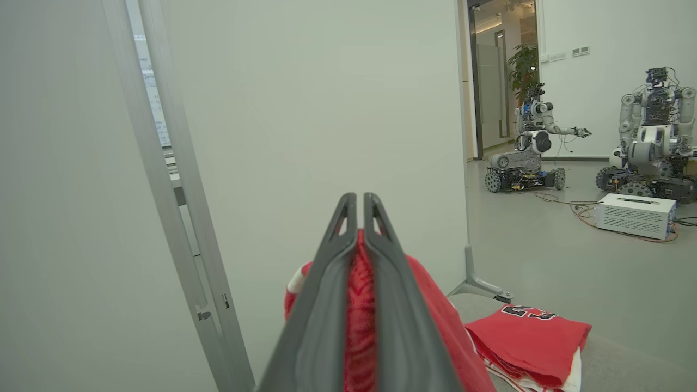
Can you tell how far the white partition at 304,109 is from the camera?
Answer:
26.1 inches or so.
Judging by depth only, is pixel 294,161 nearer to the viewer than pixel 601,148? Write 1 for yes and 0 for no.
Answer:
1
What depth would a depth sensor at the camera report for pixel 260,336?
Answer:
25.1 inches.
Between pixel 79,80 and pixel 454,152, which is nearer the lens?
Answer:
That would be pixel 79,80.
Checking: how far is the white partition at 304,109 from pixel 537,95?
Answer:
Approximately 111.2 inches.
